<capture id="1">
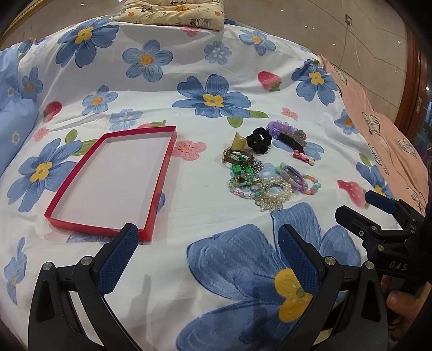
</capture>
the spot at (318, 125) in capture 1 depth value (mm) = 565
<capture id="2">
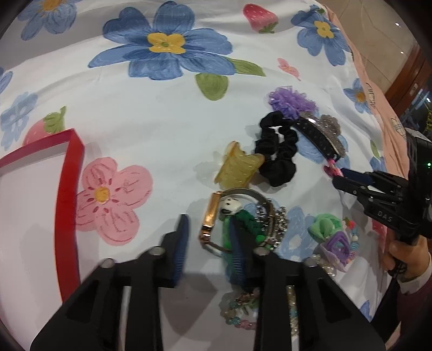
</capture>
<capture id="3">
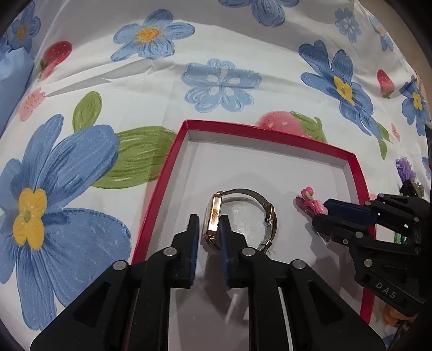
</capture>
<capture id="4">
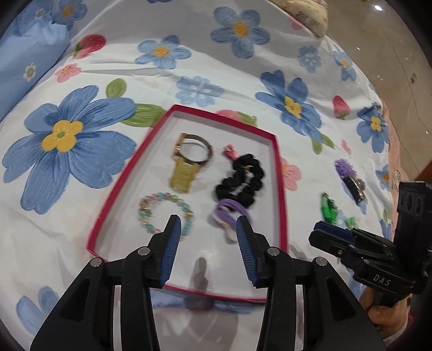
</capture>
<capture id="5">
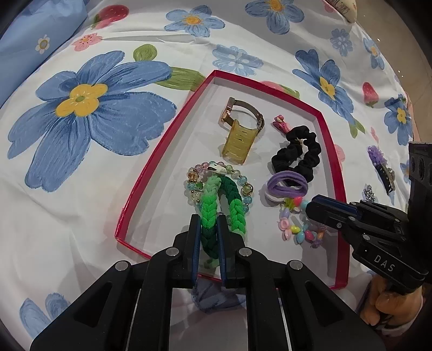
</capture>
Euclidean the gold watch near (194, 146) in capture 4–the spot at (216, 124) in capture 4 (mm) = 74
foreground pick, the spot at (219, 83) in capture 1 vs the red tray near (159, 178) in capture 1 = red tray near (159, 178) in capture 1
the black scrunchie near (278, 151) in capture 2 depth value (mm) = 159
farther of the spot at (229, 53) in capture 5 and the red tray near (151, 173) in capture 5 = spot at (229, 53) in capture 5
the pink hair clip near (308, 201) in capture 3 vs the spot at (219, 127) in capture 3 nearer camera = pink hair clip near (308, 201) in capture 3
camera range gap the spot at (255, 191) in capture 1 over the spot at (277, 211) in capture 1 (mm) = 48
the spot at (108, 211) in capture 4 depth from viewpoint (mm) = 159
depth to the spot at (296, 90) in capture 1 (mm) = 594
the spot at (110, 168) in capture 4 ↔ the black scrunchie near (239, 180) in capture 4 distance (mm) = 180
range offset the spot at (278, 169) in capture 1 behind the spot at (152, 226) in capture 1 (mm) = 108
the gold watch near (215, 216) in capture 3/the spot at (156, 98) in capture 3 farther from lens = spot at (156, 98) in capture 3
